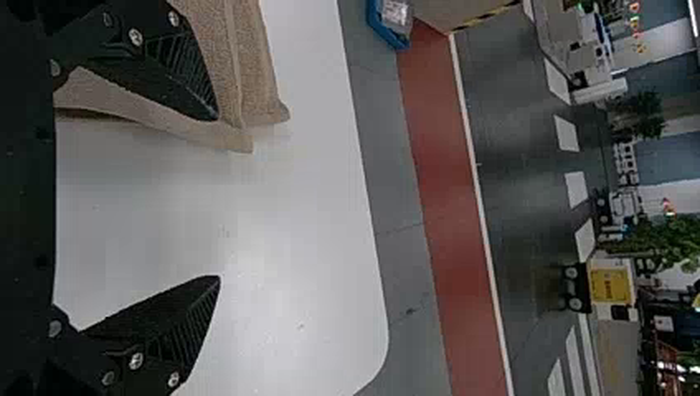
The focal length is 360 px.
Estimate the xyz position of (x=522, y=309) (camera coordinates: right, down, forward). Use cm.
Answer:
(148.6, 100.5, 316.9)

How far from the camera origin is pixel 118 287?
19.1 centimetres

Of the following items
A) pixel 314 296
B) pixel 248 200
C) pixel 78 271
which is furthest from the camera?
pixel 314 296

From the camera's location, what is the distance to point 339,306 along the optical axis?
12.34 inches

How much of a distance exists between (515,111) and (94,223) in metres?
4.328

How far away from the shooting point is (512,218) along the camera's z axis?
332.2 centimetres

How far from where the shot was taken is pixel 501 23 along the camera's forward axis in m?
4.035

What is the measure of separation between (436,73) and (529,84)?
282.9 centimetres

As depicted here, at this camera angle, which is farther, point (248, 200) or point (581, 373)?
point (581, 373)

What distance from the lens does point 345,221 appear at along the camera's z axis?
335 mm

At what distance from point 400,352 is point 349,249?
60.81 inches

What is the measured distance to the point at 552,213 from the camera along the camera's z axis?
459.5cm

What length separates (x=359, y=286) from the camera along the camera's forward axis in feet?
1.101

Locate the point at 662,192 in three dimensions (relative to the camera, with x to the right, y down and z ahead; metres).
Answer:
(9.327, -0.131, 10.771)

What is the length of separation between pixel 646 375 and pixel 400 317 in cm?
974.6

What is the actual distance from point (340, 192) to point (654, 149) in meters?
13.787

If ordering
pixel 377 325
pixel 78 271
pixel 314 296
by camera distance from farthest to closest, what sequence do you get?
1. pixel 377 325
2. pixel 314 296
3. pixel 78 271

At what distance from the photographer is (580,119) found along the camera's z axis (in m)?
7.756

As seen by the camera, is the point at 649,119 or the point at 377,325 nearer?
the point at 377,325

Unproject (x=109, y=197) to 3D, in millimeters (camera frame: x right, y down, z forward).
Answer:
(-134, 0, 194)

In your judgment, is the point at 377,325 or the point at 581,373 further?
the point at 581,373

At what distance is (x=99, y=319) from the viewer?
0.183 meters

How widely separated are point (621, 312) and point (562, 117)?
3.456 metres
